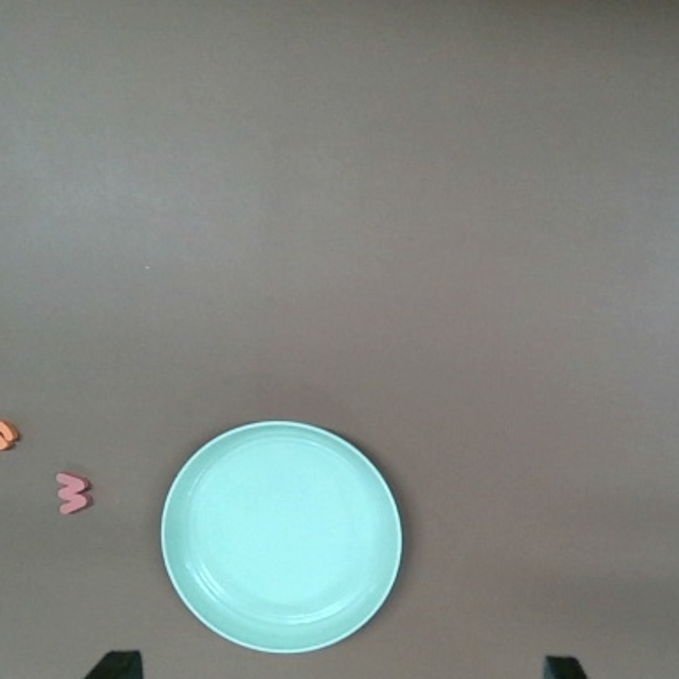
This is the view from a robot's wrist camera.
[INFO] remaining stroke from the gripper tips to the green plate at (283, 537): 16 inches.
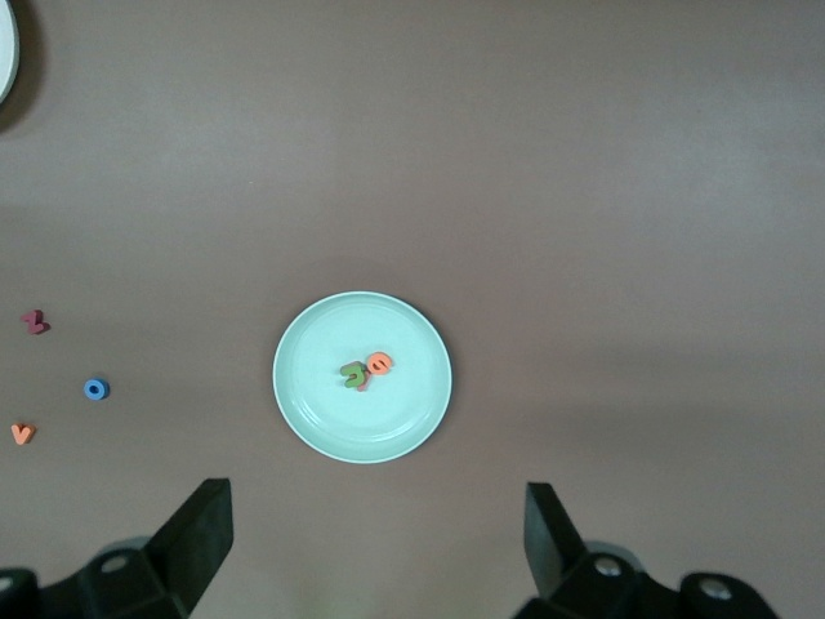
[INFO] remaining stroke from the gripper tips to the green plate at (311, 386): 16 inches.
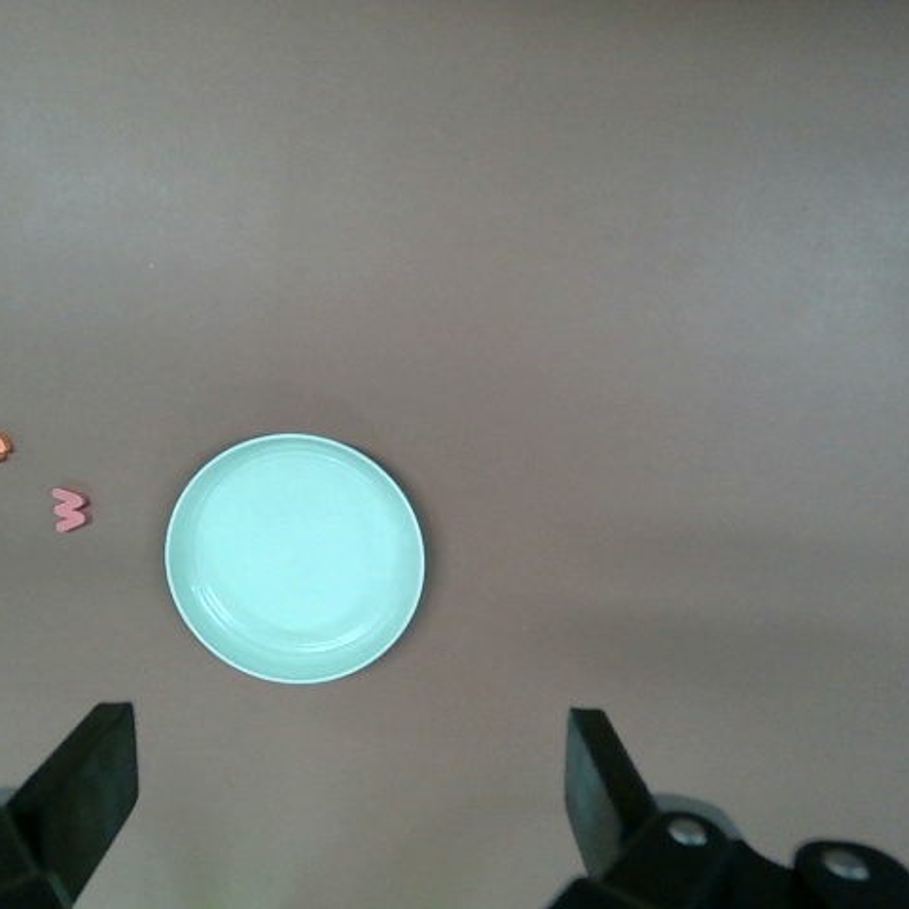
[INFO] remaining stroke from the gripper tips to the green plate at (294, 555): 16 inches.
